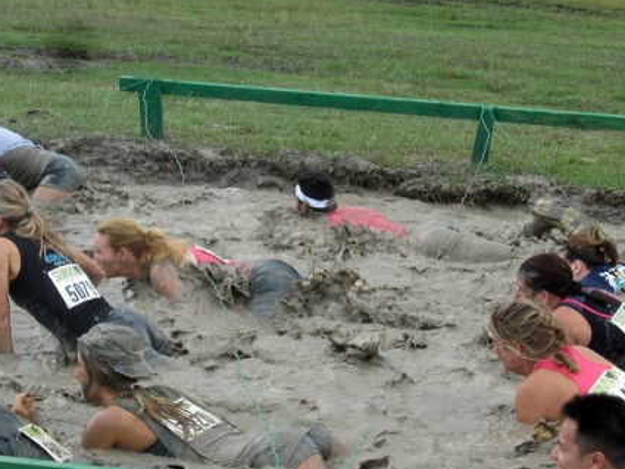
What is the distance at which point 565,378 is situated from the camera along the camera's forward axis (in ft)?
37.8

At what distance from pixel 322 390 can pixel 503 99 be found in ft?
64.7

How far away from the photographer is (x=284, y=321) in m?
15.6

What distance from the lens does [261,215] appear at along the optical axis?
2089 cm

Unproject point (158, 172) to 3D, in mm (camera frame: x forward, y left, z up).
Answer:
(23344, 1494, 597)

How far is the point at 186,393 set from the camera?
12.8 metres

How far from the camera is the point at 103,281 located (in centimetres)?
1740

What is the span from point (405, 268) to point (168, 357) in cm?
464

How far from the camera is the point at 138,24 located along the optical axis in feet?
149

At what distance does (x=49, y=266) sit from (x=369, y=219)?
6002 mm

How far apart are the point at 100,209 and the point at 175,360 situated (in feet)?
23.3

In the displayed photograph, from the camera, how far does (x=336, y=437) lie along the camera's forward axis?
12.0m

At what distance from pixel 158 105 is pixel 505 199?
13.3ft

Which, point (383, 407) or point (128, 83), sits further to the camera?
point (128, 83)

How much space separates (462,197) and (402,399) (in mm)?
9332

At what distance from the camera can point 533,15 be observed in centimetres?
5330

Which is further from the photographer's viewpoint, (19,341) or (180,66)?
(180,66)

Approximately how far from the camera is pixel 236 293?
52.1 ft

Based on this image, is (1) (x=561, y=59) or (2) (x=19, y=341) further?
(1) (x=561, y=59)

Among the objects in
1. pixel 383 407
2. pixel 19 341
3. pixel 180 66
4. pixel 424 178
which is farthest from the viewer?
pixel 180 66

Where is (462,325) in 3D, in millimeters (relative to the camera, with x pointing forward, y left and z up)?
(15910, -987, -600)

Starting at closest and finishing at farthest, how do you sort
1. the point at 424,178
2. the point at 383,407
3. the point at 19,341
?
the point at 383,407, the point at 19,341, the point at 424,178

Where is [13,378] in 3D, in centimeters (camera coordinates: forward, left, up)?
(1372, 170, -82)
